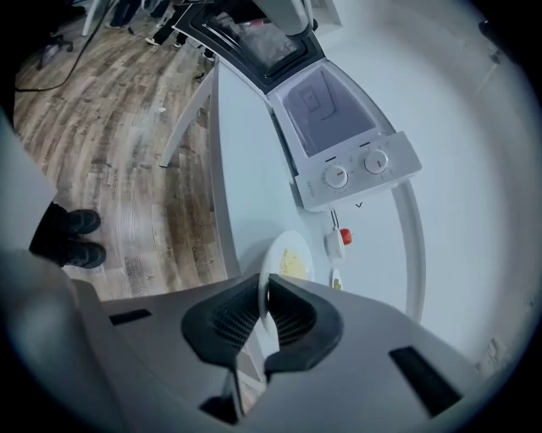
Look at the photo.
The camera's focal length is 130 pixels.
Operator: Of pixel (274, 134) and pixel (384, 245), which has the smaller depth?
Robot: pixel (274, 134)
Operator: What distance is pixel (282, 298) from the camera at?
Robot: roughly 3.4 inches
Operator: I need to know: is pixel (316, 211) nearer the camera than pixel (249, 245) is?
Robot: nope
Operator: Guess how far pixel (240, 189) is from the lens.
Robot: roughly 6.1 inches
Operator: please estimate depth for pixel (382, 154)
Robot: roughly 6.4 inches
Operator: Calculate the distance from pixel (382, 154) to pixel (240, 189).
Robot: roughly 9.4 inches
